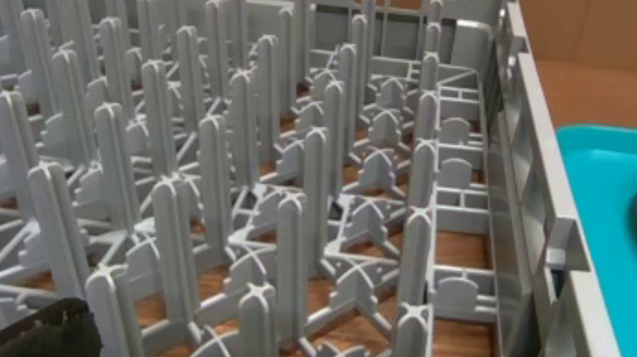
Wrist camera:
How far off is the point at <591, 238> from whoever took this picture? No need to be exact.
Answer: 36 cm
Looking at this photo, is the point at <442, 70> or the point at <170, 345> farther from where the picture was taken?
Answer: the point at <442, 70>
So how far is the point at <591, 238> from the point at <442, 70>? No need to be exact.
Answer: 20 cm
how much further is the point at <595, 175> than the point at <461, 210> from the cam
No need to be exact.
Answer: 6 cm
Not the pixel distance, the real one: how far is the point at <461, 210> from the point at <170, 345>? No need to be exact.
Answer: 18 cm
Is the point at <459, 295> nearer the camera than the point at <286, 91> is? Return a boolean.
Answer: true
